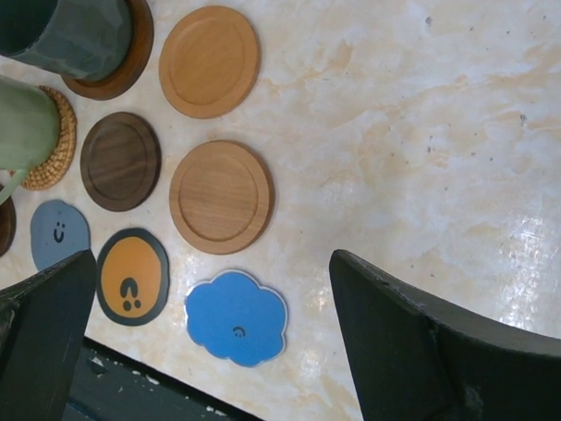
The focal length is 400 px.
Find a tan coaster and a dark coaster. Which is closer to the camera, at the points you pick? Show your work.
Tan coaster: pixel (210, 55), depth ≈ 32.1 cm
Dark coaster: pixel (120, 148), depth ≈ 36.0 cm
Comparison: 32.1 < 36.0
Closer to the camera: tan coaster
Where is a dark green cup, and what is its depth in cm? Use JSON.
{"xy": [54, 23], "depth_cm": 27.5}
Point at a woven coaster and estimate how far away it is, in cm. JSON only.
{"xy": [47, 173], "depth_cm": 40.0}
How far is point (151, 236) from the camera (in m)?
0.35
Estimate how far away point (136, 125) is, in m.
0.35
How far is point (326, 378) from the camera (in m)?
0.29
